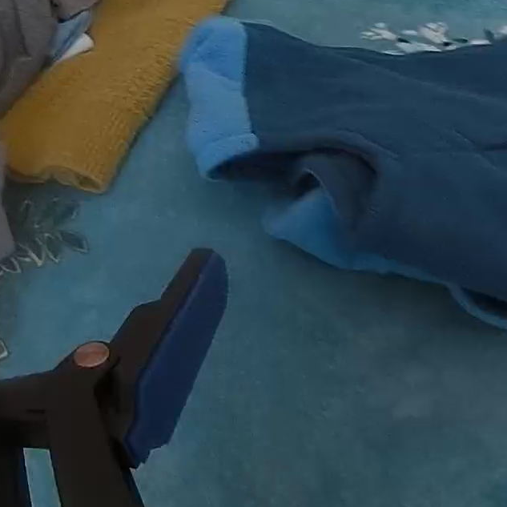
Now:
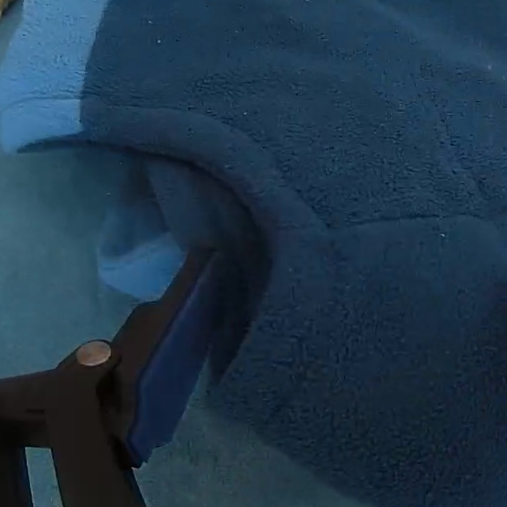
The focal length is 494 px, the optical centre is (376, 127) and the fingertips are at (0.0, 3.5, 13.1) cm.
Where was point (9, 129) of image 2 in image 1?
[208, 155]
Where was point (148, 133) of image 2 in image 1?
[296, 144]
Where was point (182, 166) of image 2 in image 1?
[316, 158]
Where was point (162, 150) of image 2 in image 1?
[304, 151]
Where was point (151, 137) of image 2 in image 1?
[298, 145]
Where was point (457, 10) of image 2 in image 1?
[457, 72]
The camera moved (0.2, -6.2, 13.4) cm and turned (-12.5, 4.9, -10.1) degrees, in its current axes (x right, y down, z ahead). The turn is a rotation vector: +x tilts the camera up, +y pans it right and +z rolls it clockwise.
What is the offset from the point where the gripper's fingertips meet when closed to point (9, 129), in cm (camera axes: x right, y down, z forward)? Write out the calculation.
In image 1: (208, 155)
Lens distortion: too large to triangulate
Depth ≈ 12.5 cm
Right of the camera ≈ -11.7 cm
Down from the camera ≈ 0.1 cm
From the fingertips = (right, down, depth) - fingertips = (-11.7, 0.1, 12.5) - (0.0, 3.5, 13.1) = (-11.7, -3.4, -0.6) cm
Between the fingers? no
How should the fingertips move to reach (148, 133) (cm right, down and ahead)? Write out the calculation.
In image 1: (296, 144)
Lens distortion: noticeable, but triangulation still works here
Without the rotation = (296, 144) rotated by (12.5, -4.9, 10.1) degrees = (258, 16)
Disparity in y = 16 - 133 = -117 px
Pixels from centre = 16 - 127 = -111 px
Depth = (focal length × move down - pixels from centre × move ahead) / disparity = (494 × (-6.2) - (-111) × 13.4) / (-117) = (-3062.8 - (-1487.4)) / (-117) = -1575.4 / (-117) = 13.5 cm
Right of the camera ≈ -6.8 cm
Down from the camera ≈ 0.2 cm
From the fingertips = (right, down, depth) - fingertips = (-6.8, 0.2, 13.5) - (0.0, 3.5, 13.1) = (-6.8, -3.3, 0.4) cm
Between the fingers? no
